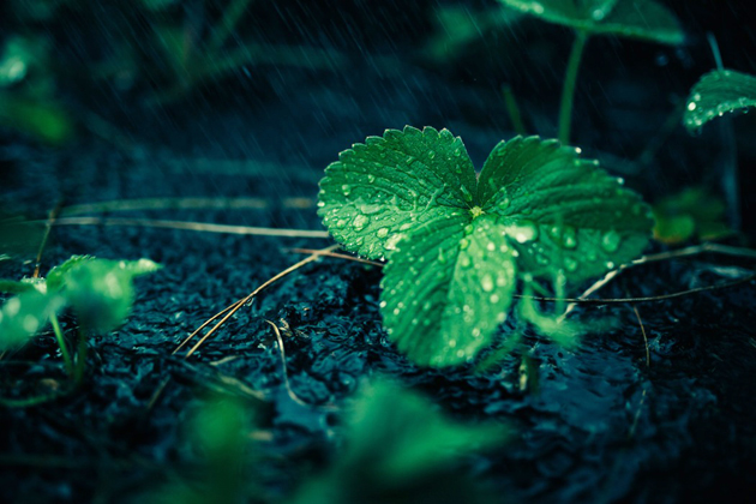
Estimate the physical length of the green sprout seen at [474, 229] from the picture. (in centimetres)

7 cm

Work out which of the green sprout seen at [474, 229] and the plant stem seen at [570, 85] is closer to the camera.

the green sprout

